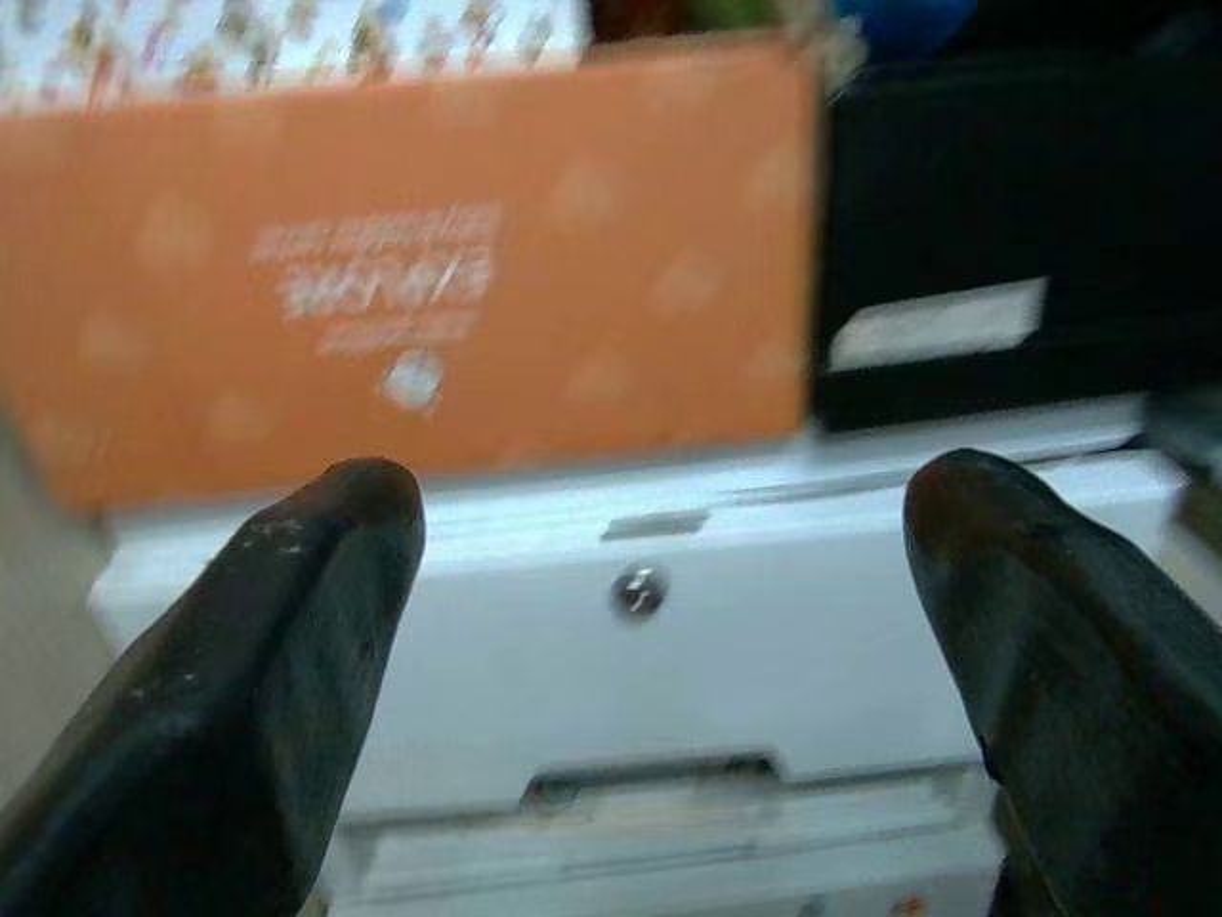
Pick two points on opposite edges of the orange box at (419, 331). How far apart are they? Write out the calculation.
True span: about 13.2 cm
Edge pixels: (392, 86), (435, 471)
Span in the image = sqrt((435 - 392)^2 + (471 - 86)^2) = 387 px
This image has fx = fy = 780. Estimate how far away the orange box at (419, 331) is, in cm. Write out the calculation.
Distance from the camera = focal length * true span / span in the image = 780 * 13.2 / 387 = 26.6 cm
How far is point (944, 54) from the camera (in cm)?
23.1
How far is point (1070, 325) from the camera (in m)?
0.273
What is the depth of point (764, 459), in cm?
30.9
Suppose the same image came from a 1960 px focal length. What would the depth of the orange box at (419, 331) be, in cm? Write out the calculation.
Distance from the camera = focal length * true span / span in the image = 1960 * 13.2 / 387 = 66.9 cm
